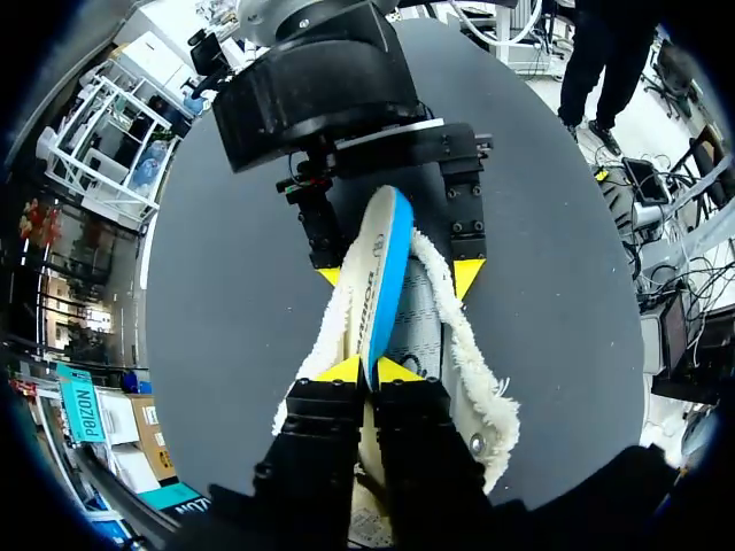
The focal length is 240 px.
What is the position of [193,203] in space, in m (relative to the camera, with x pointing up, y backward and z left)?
(0.109, -0.312, 0.290)

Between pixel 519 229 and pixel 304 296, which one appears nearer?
pixel 519 229

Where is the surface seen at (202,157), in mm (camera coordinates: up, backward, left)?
(215, -347, 320)

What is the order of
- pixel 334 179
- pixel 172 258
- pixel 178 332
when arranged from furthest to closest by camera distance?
1. pixel 172 258
2. pixel 178 332
3. pixel 334 179

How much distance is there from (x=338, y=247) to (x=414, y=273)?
0.056 metres

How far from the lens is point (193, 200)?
31.4 centimetres

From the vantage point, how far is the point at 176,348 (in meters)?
0.254

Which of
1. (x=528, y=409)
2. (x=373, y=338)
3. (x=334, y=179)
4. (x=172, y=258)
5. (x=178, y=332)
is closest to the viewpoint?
(x=373, y=338)

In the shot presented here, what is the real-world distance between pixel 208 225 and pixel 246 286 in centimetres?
13.3

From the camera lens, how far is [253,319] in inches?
8.52

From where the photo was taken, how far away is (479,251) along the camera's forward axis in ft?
0.418

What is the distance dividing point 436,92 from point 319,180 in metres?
0.196

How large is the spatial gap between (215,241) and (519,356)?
34.3cm

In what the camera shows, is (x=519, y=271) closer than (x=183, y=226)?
Yes

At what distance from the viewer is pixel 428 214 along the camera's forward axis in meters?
0.187

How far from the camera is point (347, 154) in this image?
108 mm

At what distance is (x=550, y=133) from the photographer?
16.7cm

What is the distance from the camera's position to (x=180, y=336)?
0.833ft

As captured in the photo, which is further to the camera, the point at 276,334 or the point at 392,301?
the point at 276,334

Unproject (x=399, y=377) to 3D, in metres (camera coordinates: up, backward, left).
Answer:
(-0.044, -0.092, -0.012)

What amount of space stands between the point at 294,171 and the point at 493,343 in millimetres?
254

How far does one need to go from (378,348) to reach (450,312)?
47 mm

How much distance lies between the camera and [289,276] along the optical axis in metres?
0.214
